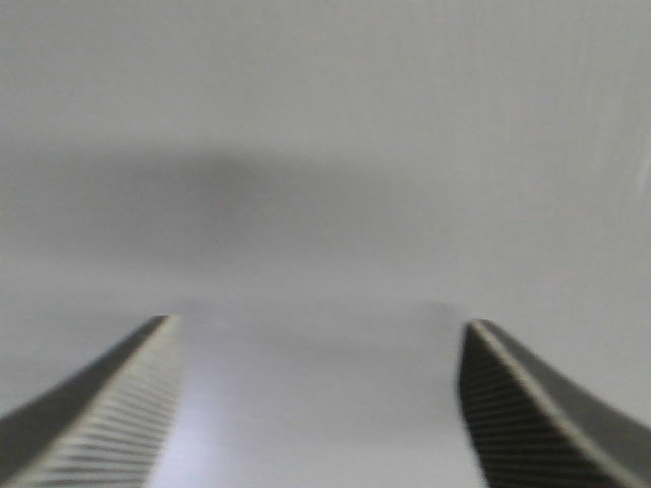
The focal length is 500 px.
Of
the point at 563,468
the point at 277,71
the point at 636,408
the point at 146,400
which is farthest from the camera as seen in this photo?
the point at 636,408

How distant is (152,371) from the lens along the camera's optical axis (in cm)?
10.0

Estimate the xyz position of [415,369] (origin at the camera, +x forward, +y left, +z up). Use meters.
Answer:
(0.157, -0.028, -0.044)

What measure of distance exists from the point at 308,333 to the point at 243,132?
0.207ft

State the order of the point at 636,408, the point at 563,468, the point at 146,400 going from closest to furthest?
the point at 563,468, the point at 146,400, the point at 636,408

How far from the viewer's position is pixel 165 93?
0.14m

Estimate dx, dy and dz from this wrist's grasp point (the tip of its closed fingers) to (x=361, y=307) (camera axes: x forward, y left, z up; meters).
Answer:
(0.031, -0.011, 0.006)

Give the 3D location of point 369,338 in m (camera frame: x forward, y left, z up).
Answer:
(0.154, -0.014, -0.033)

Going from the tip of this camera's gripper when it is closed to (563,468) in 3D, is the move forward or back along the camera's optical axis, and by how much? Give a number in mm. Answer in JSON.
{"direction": "back", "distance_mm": 45}

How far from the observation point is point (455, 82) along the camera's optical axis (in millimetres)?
135

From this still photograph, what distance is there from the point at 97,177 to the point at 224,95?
0.145ft

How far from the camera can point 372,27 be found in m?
0.13

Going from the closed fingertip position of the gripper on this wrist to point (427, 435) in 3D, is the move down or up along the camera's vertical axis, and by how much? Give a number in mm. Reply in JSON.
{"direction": "down", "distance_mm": 36}

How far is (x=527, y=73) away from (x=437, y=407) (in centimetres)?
10.2

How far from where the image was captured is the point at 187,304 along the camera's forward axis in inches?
6.04

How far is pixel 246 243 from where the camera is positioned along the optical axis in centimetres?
14.7

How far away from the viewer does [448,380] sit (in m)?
0.16

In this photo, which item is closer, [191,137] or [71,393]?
[71,393]

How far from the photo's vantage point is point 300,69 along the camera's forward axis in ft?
0.45

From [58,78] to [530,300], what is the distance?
0.482 feet

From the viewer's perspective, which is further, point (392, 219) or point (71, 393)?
point (392, 219)

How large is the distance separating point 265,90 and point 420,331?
83 millimetres

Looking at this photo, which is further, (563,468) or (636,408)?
(636,408)

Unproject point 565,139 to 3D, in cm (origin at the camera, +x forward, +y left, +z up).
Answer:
(13.8, -6.5, 2.4)

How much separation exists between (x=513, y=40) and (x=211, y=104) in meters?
0.08

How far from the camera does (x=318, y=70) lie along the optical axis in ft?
0.45

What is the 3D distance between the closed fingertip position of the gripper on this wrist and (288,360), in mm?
42
